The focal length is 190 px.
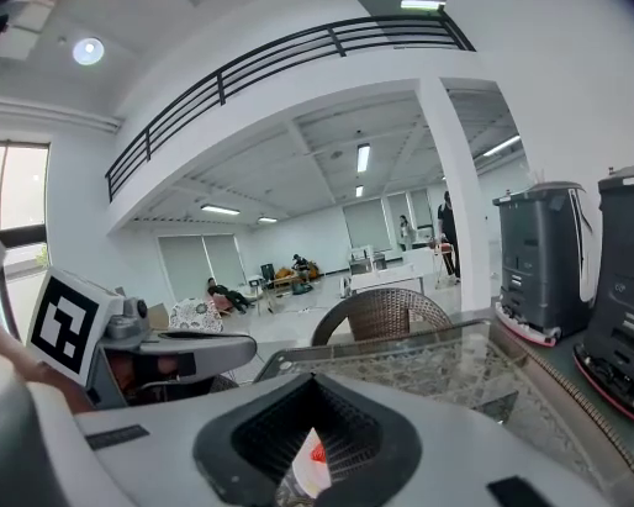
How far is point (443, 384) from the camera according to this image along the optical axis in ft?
0.79

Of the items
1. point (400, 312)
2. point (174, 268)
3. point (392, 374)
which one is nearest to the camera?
point (392, 374)

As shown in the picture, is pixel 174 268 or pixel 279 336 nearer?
pixel 279 336

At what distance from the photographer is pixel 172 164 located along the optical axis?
187.8 cm

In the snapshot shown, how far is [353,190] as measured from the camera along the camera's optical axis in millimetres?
4679

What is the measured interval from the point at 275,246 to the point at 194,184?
2.78m

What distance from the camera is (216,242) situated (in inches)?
197.95

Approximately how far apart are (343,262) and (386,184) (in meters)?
2.34

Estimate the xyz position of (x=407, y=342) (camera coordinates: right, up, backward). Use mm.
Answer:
(220, -209, -389)

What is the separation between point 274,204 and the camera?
4.87 m

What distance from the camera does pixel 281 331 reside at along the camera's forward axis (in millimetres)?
2809

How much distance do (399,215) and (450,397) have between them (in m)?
5.12

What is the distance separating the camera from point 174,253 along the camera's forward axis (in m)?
3.86

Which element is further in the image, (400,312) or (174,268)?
(174,268)

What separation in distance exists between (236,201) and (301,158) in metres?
2.00

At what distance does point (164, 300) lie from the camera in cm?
327.7

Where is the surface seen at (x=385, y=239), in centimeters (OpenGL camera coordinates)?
(181.0, 38.5, -480.8)

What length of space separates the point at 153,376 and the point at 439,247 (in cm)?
353.4

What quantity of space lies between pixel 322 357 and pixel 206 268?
532.0 centimetres

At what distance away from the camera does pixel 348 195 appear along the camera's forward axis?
4727 mm

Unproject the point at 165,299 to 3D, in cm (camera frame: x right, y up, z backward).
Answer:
(-329.0, -89.0, -330.9)

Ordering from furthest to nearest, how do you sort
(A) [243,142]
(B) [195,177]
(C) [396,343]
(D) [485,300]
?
(B) [195,177] → (A) [243,142] → (D) [485,300] → (C) [396,343]

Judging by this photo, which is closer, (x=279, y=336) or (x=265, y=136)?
(x=265, y=136)
